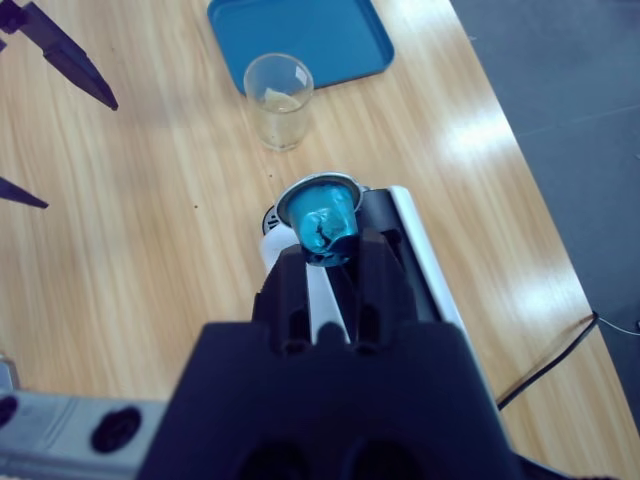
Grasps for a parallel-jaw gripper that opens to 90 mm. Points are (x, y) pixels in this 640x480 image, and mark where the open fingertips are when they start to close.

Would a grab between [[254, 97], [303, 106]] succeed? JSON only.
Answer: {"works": false, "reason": "too_narrow"}

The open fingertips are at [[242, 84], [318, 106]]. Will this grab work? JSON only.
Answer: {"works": true}

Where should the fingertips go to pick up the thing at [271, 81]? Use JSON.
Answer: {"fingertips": [[237, 97], [318, 105]]}

